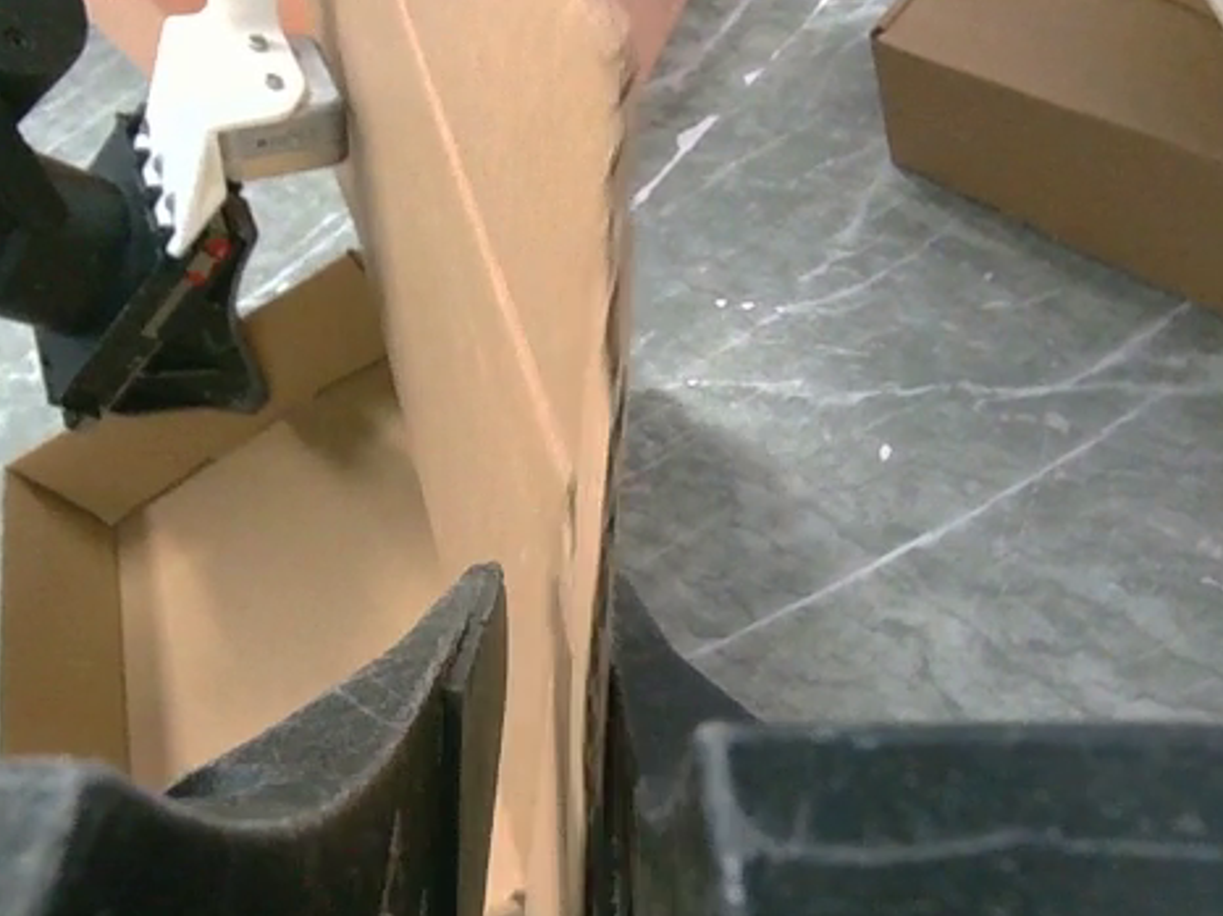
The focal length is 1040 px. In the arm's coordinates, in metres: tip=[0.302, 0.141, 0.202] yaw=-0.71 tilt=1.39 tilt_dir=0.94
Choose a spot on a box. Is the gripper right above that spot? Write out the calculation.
Box: pixel (1053, 90)
Where the gripper would land: (838, 803)
Offset right in the picture: about 0.100 m
Offset up in the picture: about 0.190 m
Picture right, in the arm's axes = (cos(yaw), sin(yaw)) = (cos(-0.71), sin(-0.71)) = (0.758, -0.652)
Picture up, in the arm's axes = (-sin(yaw), cos(yaw)) = (0.652, 0.758)
Move = offset right * picture right + offset up * picture up = 0.100 * (0.758, -0.652) + 0.190 * (0.652, 0.758) = (0.200, 0.079) m
Goal = tip + move = (0.302, 0.141) + (0.200, 0.079) = (0.502, 0.220) m
Length of the move = sqrt(0.200^2 + 0.079^2) = 0.215 m
Lined up (within 0.02 m)? 0.215 >= 0.02, so no
